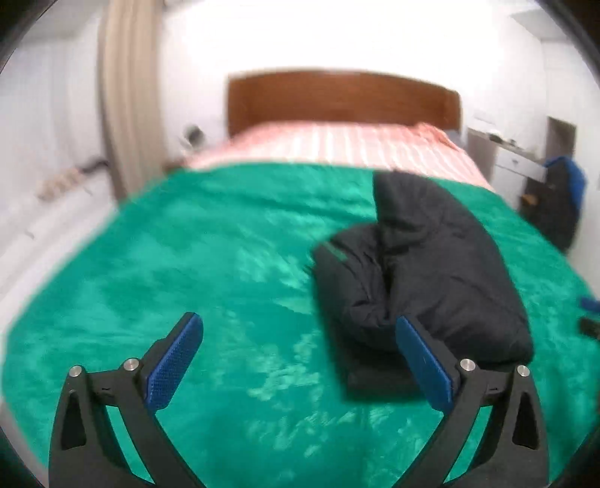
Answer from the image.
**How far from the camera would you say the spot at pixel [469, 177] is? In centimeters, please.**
~102.5 centimeters

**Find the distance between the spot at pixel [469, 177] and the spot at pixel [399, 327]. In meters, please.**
~1.394 meters

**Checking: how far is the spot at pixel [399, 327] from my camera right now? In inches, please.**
~4.2 inches

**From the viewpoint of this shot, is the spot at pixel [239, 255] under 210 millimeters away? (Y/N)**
N

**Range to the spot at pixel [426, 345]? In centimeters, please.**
~7.9 centimeters

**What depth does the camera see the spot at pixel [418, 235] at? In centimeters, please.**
~22.2 centimeters

